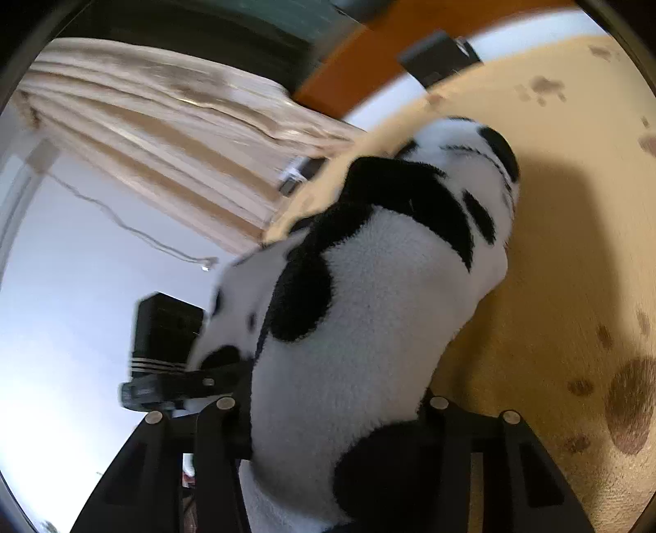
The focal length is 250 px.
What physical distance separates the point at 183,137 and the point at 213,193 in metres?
0.274

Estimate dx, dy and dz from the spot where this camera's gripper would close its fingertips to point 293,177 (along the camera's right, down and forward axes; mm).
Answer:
(-103, -338, 524)

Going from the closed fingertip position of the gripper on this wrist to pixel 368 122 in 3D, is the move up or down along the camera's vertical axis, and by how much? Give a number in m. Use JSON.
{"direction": "up", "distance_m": 0.401}

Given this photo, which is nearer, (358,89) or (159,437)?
(159,437)

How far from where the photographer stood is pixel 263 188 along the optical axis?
831 millimetres

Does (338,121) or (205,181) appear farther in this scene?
(205,181)

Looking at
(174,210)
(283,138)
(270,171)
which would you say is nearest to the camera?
(283,138)

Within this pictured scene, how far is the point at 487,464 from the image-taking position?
62 mm

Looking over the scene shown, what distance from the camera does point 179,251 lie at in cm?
118.3

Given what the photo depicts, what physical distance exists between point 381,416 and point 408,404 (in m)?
0.011

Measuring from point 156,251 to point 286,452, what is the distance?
1.413m

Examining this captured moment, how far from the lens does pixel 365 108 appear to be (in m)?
0.440

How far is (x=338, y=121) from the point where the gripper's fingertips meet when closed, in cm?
53.6

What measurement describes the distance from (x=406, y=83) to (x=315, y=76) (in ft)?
0.607

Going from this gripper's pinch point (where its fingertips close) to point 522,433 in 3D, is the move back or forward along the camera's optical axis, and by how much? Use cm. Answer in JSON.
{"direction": "back", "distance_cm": 7.1}

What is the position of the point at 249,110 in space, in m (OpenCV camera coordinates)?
(-0.194, -0.423, 0.478)

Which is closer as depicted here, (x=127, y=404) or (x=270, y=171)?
(x=127, y=404)

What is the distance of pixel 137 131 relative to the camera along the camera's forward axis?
55.7cm

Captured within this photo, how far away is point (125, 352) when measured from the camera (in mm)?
1031

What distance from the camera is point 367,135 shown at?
0.400 meters

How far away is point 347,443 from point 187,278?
1.390 m

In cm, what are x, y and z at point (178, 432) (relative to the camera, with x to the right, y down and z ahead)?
(-5.5, 5.2, 6.8)

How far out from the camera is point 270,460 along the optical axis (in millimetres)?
65

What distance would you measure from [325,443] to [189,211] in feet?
4.002

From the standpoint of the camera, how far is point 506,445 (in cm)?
5.5

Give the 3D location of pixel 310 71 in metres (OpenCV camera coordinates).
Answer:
(-0.043, -0.461, 0.399)

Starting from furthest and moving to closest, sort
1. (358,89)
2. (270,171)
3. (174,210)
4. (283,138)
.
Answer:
(174,210)
(270,171)
(283,138)
(358,89)
